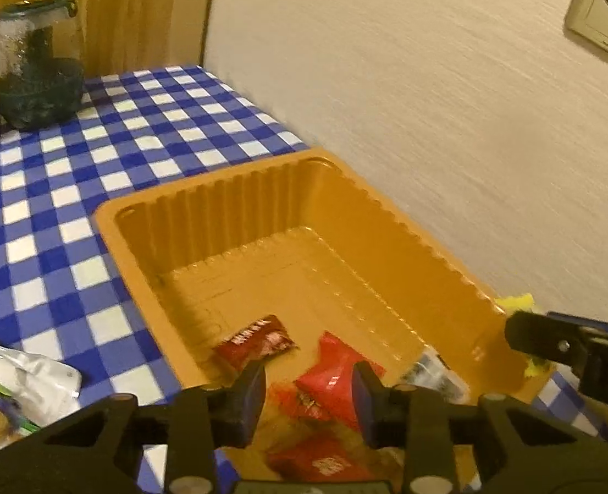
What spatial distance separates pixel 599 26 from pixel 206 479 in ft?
1.069

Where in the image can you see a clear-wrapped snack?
(432, 376)

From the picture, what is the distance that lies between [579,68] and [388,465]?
0.300 meters

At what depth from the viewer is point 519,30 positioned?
9.97 inches

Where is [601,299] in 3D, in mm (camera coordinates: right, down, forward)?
(237, 39, 263)

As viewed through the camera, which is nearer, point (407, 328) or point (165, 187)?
point (165, 187)

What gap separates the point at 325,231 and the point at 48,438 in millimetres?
314

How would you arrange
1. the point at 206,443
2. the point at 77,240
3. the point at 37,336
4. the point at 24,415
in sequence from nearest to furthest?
the point at 206,443
the point at 24,415
the point at 37,336
the point at 77,240

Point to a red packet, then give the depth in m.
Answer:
[317, 464], 0.197 m

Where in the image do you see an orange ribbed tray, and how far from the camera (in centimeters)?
[235, 197], 31.8 centimeters

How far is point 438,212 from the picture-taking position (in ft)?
1.230

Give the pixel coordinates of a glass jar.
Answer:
(37, 71)

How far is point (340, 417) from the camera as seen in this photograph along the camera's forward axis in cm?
22.5

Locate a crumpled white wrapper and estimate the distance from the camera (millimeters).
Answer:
[15, 371], 201 millimeters

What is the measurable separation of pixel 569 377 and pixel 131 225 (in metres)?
0.384

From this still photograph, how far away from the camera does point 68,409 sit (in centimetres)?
21.2

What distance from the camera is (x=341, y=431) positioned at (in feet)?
0.784

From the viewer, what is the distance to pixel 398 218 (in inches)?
12.32

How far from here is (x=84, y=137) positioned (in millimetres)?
425

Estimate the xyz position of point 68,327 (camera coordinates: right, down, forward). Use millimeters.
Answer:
(-169, 55, 255)

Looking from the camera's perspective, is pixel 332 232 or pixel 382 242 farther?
pixel 332 232

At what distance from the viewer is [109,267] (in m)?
0.302
